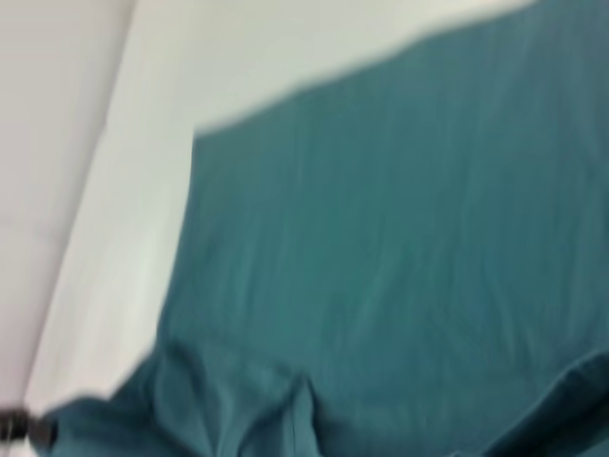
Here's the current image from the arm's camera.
Measured from the camera, the shirt @ (400, 239) is 407 mm away.
In the real scene, the shirt @ (400, 239) and the spot at (559, 251) are separated by 114 mm, point to point.
The distance from the camera to the spot at (559, 251) comes out to 319 mm.
The spot at (228, 224) has a depth from the camera of 579 mm.
